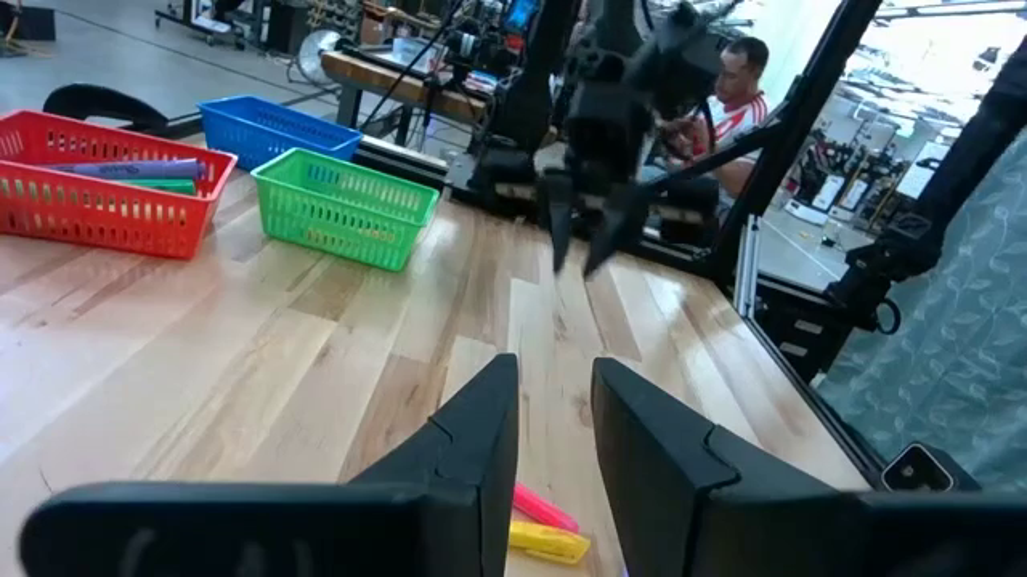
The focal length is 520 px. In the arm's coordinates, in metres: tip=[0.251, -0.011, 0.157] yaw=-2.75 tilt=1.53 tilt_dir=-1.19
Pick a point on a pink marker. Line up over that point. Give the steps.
Pink marker: pixel (536, 507)
Where the gripper would land: below the picture
Error right in the picture ≈ 0.050 m
Error up in the picture ≈ 0.128 m
Picture right, in the arm's axes = (cos(yaw), sin(yaw)) = (cos(-2.75), sin(-2.75)) = (-0.924, -0.382)
Picture up, in the arm's axes = (-sin(yaw), cos(yaw)) = (0.382, -0.924)
Move = error right · picture right + error up · picture up = 0.050 · (-0.924, -0.382) + 0.128 · (0.382, -0.924) = (0.003, -0.137) m
Target = tip + move = (0.251, -0.011) + (0.003, -0.137) = (0.254, -0.148) m
Distance to move = √(0.003² + (-0.137)²) = 0.137 m
Lined up before moving (within 0.02 m)? 0.137 ≥ 0.02, so no
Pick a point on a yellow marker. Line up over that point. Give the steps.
Yellow marker: pixel (551, 544)
Where the gripper would land: below the picture
Error right in the picture ≈ 0.057 m
Error up in the picture ≈ 0.105 m
Picture right, in the arm's axes = (cos(yaw), sin(yaw)) = (cos(-2.75), sin(-2.75)) = (-0.924, -0.382)
Picture up, in the arm's axes = (-sin(yaw), cos(yaw)) = (0.382, -0.924)
Move = error right · picture right + error up · picture up = 0.057 · (-0.924, -0.382) + 0.105 · (0.382, -0.924) = (-0.013, -0.119) m
Target = tip + move = (0.251, -0.011) + (-0.013, -0.119) = (0.238, -0.130) m
Distance to move = √((-0.013)² + (-0.119)²) = 0.120 m
Lined up before moving (within 0.02 m)? 0.120 ≥ 0.02, so no
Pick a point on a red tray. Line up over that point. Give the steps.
Red tray: pixel (66, 207)
Where the gripper would land: below the picture
Error right in the picture ≈ -0.297 m
Error up in the picture ≈ 0.250 m
Picture right, in the arm's axes = (cos(yaw), sin(yaw)) = (cos(-2.75), sin(-2.75)) = (-0.924, -0.382)
Picture up, in the arm's axes = (-sin(yaw), cos(yaw)) = (0.382, -0.924)
Move = error right · picture right + error up · picture up = -0.297 · (-0.924, -0.382) + 0.250 · (0.382, -0.924) = (0.370, -0.118) m
Target = tip + move = (0.251, -0.011) + (0.370, -0.118) = (0.621, -0.129) m
Distance to move = √(0.370² + (-0.118)²) = 0.388 m
Lined up before moving (within 0.02 m)? 0.388 ≥ 0.02, so no
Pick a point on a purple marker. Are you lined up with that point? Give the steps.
Purple marker: pixel (145, 169)
Where the gripper would land: below the picture
Error right in the picture ≈ -0.290 m
Error up in the picture ≈ 0.319 m
Picture right, in the arm's axes = (cos(yaw), sin(yaw)) = (cos(-2.75), sin(-2.75)) = (-0.924, -0.382)
Picture up, in the arm's axes = (-sin(yaw), cos(yaw)) = (0.382, -0.924)
Move = error right · picture right + error up · picture up = -0.290 · (-0.924, -0.382) + 0.319 · (0.382, -0.924) = (0.390, -0.184) m
Target = tip + move = (0.251, -0.011) + (0.390, -0.184) = (0.641, -0.195) m
Distance to move = √(0.390² + (-0.184)²) = 0.431 m
Lined up (within 0.02 m)? 0.431 ≥ 0.02, so no
